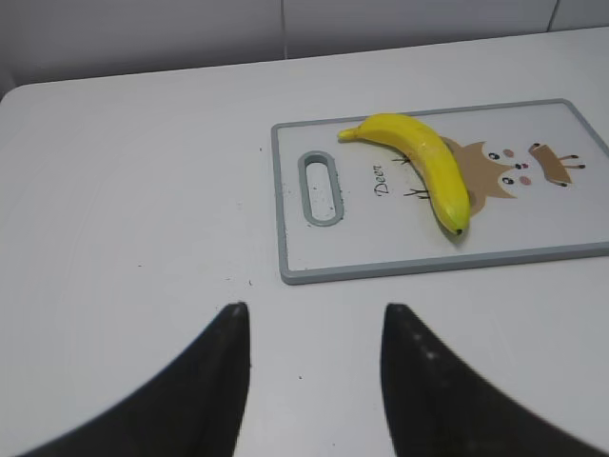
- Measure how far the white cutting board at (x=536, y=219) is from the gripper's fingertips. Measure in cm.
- 40 centimetres.
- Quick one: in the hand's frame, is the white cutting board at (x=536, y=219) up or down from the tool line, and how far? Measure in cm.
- 9 centimetres down.
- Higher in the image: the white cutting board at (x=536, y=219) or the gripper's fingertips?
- The white cutting board at (x=536, y=219).
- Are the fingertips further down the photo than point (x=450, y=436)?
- No.
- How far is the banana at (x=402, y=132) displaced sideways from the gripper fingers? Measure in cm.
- 10 centimetres to the right.
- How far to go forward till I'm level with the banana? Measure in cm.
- 40 centimetres.
